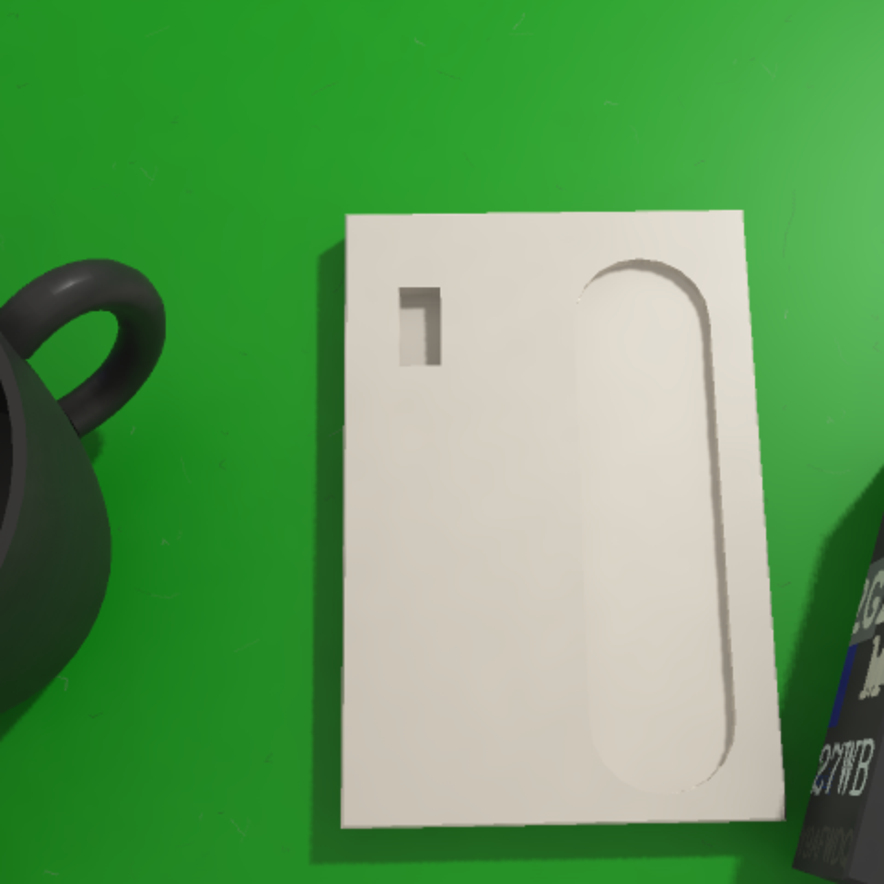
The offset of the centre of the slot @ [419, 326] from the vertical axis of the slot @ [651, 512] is 68 mm.
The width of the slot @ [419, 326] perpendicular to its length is 10 mm.
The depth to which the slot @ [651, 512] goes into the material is 3 mm.
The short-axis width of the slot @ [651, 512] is 32 mm.
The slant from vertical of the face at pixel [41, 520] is 1°.
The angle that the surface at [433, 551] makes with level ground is 0°.
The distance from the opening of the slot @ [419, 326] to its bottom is 6 mm.
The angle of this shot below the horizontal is 75°.
